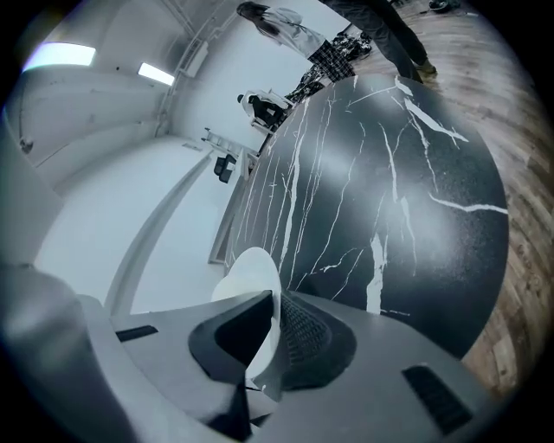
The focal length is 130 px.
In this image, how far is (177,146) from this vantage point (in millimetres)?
2523

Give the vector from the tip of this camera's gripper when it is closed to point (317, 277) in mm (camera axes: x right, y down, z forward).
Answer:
(53, 7, 35)

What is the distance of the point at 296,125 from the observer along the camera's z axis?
31.9 cm

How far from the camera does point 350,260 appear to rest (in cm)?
11.4

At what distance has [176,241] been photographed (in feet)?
3.934

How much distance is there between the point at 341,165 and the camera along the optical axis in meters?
0.152

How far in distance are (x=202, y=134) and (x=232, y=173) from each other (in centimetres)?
337.7

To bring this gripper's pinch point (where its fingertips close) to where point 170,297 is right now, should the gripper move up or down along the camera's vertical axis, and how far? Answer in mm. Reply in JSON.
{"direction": "down", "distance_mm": 547}

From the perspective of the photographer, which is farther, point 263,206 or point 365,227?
point 263,206

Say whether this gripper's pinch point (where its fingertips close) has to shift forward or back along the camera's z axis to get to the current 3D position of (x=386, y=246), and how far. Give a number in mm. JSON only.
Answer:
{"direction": "back", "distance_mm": 18}

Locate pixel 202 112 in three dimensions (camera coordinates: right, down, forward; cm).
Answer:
(-213.3, -321.1, 274.2)

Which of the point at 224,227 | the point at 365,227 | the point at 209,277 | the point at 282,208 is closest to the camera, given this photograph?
the point at 365,227

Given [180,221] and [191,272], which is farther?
[180,221]

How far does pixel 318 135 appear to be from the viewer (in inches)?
8.45

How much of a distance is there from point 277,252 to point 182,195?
2.097 m

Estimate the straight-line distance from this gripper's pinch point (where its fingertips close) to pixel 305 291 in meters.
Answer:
0.066

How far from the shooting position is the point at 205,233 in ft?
4.953

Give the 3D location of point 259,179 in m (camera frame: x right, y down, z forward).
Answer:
(-0.067, -0.169, 0.472)

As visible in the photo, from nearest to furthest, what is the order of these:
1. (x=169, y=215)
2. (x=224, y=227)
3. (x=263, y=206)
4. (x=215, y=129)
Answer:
(x=263, y=206) < (x=224, y=227) < (x=169, y=215) < (x=215, y=129)

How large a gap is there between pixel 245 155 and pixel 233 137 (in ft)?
10.144

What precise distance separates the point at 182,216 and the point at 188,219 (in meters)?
0.088

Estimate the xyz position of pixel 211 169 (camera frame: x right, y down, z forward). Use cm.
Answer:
(-152.0, -129.2, 273.1)

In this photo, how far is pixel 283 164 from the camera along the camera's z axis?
12.33 inches

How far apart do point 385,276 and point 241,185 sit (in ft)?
2.717

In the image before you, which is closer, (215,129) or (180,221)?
(180,221)

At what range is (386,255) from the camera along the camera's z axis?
0.087 m

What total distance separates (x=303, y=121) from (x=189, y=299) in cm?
137.0
